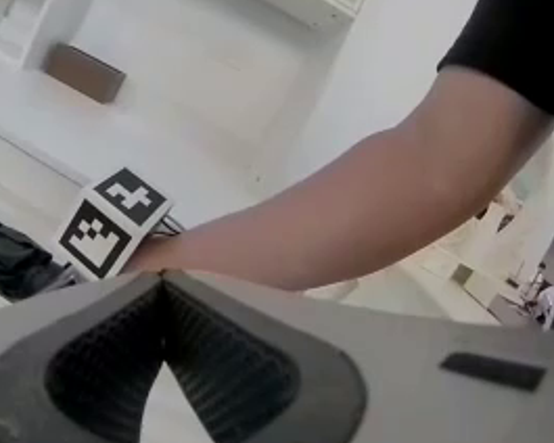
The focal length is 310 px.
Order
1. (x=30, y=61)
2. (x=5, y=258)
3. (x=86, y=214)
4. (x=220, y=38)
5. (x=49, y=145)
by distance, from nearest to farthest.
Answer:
1. (x=86, y=214)
2. (x=5, y=258)
3. (x=49, y=145)
4. (x=30, y=61)
5. (x=220, y=38)

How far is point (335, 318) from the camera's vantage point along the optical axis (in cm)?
9.4

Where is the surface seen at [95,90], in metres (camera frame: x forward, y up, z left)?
(0.688, 0.331, 0.472)

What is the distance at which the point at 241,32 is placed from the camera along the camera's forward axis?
2.778 ft

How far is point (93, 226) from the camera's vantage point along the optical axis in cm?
22.6

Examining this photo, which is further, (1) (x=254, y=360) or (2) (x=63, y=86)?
(2) (x=63, y=86)

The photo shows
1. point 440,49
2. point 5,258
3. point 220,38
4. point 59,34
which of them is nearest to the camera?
point 5,258

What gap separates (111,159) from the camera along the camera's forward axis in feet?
1.503

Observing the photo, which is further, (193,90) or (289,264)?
(193,90)

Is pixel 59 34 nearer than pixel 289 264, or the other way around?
pixel 289 264

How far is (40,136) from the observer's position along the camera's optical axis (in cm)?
35.4

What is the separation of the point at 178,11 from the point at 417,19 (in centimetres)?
83.3

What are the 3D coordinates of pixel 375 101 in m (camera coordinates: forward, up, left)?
(1.067, 0.382, -0.350)

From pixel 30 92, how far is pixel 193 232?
0.518m

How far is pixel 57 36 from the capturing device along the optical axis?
0.608 meters

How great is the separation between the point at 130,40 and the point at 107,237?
826 millimetres

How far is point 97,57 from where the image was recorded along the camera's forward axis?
760 mm

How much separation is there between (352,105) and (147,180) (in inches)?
36.32

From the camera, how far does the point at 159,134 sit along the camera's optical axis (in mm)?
801

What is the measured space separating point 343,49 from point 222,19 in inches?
15.08

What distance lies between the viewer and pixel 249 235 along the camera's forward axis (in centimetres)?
25.8

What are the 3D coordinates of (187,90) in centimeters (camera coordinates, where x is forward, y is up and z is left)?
(88.1, 39.2, 25.9)

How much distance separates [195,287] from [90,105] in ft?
2.449
